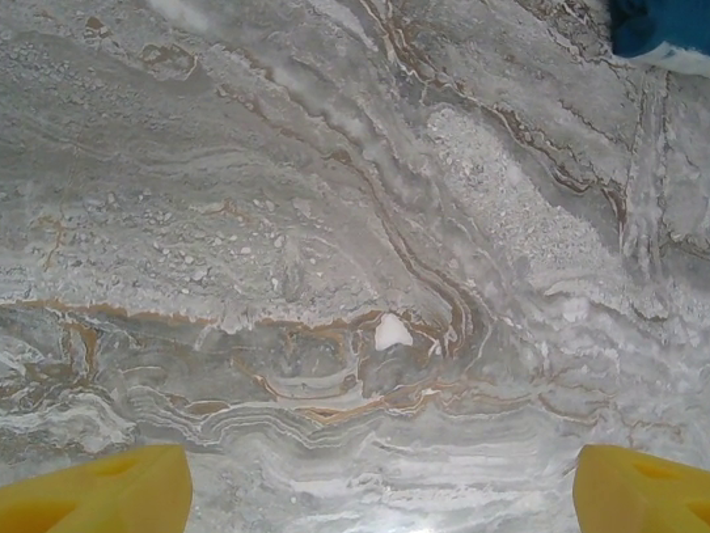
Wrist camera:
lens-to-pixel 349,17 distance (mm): 268
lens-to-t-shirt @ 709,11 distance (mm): 347
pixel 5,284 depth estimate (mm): 190
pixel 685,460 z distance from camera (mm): 343
